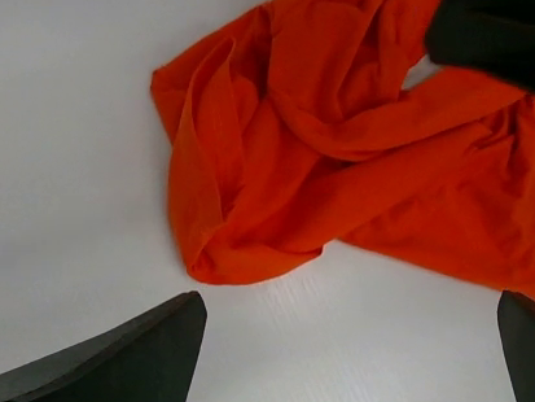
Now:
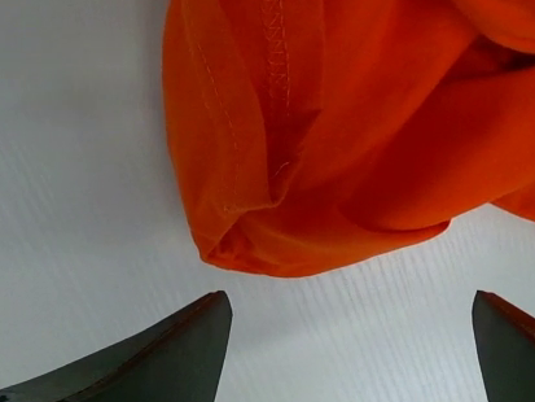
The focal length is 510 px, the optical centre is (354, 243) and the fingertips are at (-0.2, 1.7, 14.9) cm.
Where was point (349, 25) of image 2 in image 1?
[255, 152]
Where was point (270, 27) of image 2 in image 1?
[219, 152]
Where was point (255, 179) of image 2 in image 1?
[215, 213]
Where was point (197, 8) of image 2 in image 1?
[188, 146]
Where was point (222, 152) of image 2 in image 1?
[199, 206]
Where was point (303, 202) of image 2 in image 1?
[241, 238]
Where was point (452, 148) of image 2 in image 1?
[316, 207]
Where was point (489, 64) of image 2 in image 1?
[327, 169]
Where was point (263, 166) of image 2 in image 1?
[219, 209]
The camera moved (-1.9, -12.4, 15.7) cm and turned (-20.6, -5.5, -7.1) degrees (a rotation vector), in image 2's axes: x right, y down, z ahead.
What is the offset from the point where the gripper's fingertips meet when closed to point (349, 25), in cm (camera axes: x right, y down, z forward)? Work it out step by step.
Match in image 1: (255, 152)
Lens distortion: small
Corrected for the turn = (255, 152) rotated by (20.6, 5.5, 7.1) degrees = (321, -68)
Parallax in y = -68 - 25 = -93 px
Pixels from centre = -68 - 243 = -311 px
Depth = (focal length * move down - pixels from centre * move ahead) / parallax = (510 * (-12.4) - (-311) * 15.7) / (-93) = (-6324 - (-4882.7)) / (-93) = -1441.3 / (-93) = 15.5 cm
Right of the camera = (x - centre x) * depth / focal length = (349 - 354) * 15.5 / 510 = -0.2 cm
Down from the camera = (y - centre y) * depth / focal length = (25 - 243) * 15.5 / 510 = -6.6 cm
Offset = (right, down, depth) - fingertips = (-0.2, -6.6, 15.5) - (-0.2, 1.7, 14.9) = (0.0, -8.3, 0.6) cm
Is that point where the fingertips would close? no
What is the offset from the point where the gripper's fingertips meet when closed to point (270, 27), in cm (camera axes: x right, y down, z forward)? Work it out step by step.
Match in image 1: (219, 152)
Lens distortion: small
Corrected for the turn = (219, 152) rotated by (20.6, 5.5, 7.1) degrees = (281, -71)
Parallax in y = -71 - 27 = -98 px
Pixels from centre = -71 - 243 = -314 px
Depth = (focal length * move down - pixels from centre * move ahead) / parallax = (510 * (-12.4) - (-314) * 15.7) / (-98) = (-6324 - (-4929.8)) / (-98) = -1394.2 / (-98) = 14.2 cm
Right of the camera = (x - centre x) * depth / focal length = (270 - 354) * 14.2 / 510 = -2.3 cm
Down from the camera = (y - centre y) * depth / focal length = (27 - 243) * 14.2 / 510 = -6.0 cm
Offset = (right, down, depth) - fingertips = (-2.3, -6.0, 14.2) - (-0.2, 1.7, 14.9) = (-2.1, -7.7, -0.7) cm
Is that point where the fingertips would close? no
